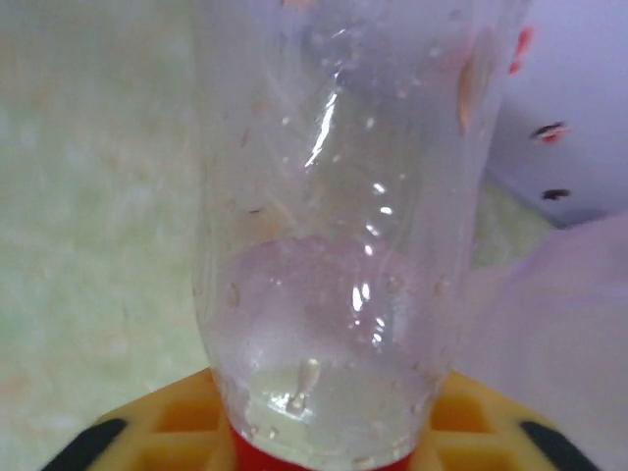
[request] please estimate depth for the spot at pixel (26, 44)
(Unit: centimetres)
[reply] About 33.3 centimetres.
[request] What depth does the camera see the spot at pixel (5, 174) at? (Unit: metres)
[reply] That's 0.301 metres.
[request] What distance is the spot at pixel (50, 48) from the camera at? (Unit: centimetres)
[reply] It's 34.0 centimetres away.
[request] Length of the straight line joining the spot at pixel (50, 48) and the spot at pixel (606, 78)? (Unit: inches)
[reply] That's roughly 22.9 inches.
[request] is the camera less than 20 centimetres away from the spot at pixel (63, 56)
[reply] no
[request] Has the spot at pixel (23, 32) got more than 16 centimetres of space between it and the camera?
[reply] yes
